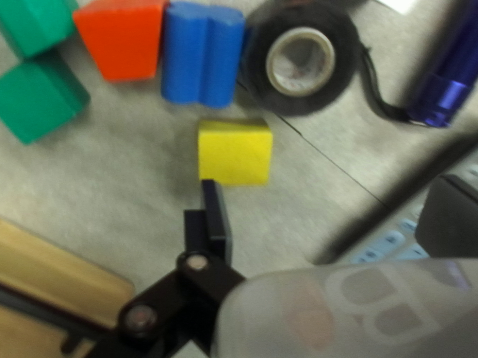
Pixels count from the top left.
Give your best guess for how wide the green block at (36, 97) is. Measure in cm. Somewhere near 4.6 centimeters.
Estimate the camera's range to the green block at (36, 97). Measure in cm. That's 19.5 centimeters.
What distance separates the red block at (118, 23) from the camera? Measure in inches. Around 6.3 inches.
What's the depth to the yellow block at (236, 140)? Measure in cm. 20.0 centimeters, roughly.
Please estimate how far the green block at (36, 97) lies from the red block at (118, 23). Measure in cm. 6.5 centimeters or so.
